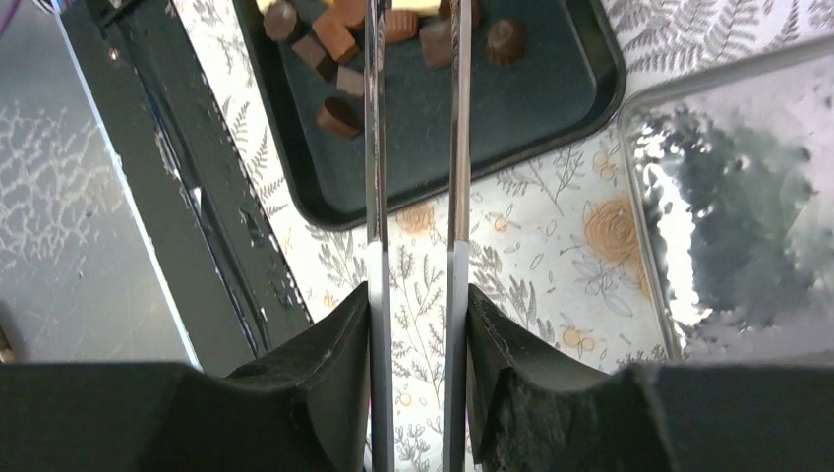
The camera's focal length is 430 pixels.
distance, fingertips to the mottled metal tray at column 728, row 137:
230 mm
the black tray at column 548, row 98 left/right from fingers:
87 mm to the right
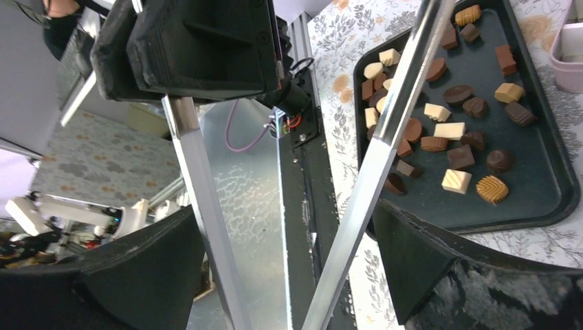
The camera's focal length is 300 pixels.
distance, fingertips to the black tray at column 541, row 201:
315 mm
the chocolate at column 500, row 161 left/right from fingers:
239 mm to the right
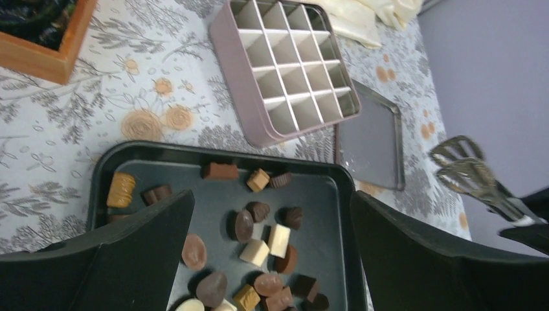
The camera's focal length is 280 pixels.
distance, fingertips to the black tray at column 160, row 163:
187 mm
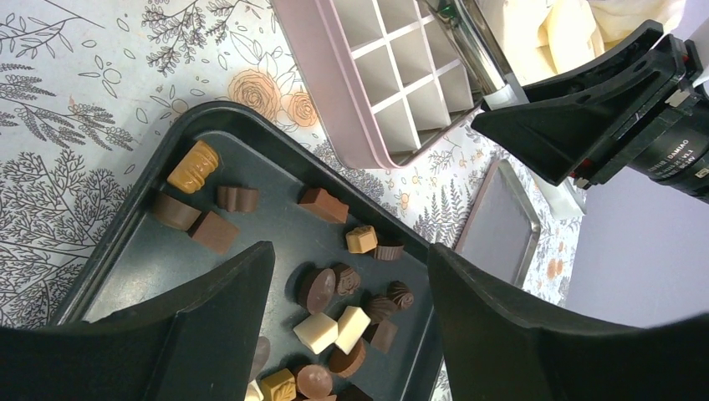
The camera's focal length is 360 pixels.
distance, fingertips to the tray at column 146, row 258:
139 mm
